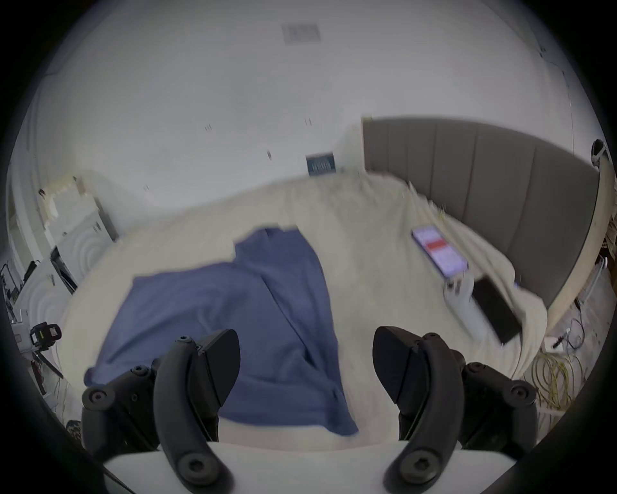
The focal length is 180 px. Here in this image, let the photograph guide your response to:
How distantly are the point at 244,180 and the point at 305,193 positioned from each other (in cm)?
53.7

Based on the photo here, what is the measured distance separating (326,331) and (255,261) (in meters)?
0.233

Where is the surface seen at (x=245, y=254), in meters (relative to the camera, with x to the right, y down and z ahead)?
(-0.155, 0.016, 0.427)

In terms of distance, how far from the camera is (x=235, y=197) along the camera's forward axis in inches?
37.82

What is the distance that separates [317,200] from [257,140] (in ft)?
2.091

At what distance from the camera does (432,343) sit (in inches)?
1.94

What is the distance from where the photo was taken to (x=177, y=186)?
3.310 feet

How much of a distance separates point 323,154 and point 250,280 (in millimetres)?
967

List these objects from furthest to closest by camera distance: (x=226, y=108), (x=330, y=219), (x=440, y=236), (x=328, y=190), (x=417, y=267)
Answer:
(x=226, y=108) → (x=328, y=190) → (x=330, y=219) → (x=440, y=236) → (x=417, y=267)

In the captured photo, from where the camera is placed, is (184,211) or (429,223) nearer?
(429,223)

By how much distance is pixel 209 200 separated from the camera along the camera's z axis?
1.107 meters

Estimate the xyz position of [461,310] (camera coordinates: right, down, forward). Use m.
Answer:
(0.256, 0.105, 0.222)

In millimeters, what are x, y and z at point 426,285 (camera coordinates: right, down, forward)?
(230, 75, 304)

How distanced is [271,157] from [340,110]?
52.3 centimetres

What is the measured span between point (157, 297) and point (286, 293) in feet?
1.261

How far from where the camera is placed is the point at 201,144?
89.8 centimetres

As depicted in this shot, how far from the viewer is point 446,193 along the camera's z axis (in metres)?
0.415

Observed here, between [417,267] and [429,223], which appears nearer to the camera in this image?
[417,267]

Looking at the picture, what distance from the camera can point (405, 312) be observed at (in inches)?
10.84

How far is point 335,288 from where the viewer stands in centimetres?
34.6

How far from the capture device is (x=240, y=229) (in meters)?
0.609

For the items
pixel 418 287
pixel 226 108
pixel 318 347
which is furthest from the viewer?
pixel 226 108

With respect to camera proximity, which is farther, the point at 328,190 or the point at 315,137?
the point at 315,137
